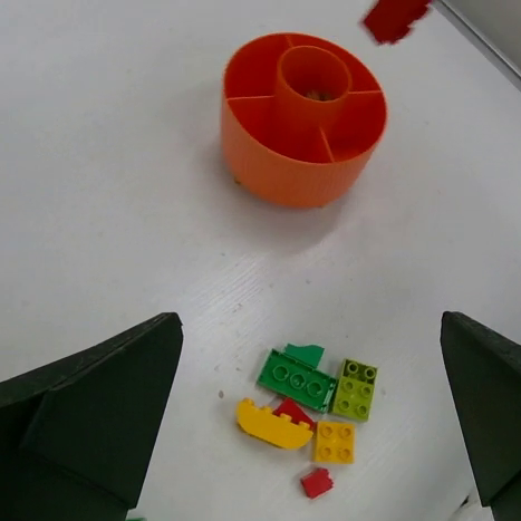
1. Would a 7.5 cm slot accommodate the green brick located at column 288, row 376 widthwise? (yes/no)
Yes
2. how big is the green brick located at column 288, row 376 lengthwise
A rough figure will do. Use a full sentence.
Physically, the green brick located at column 288, row 376 is about 6 cm in length.
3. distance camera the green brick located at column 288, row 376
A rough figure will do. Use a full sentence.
The z-distance from the camera to the green brick located at column 288, row 376 is 37 cm.
